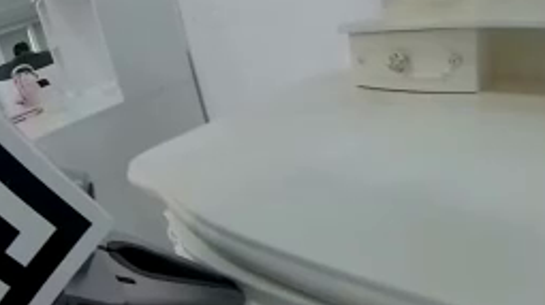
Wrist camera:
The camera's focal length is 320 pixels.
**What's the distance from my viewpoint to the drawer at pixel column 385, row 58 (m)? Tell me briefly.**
The depth is 0.389 m.

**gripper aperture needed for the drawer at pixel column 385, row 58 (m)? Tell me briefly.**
Around 0.071 m across.

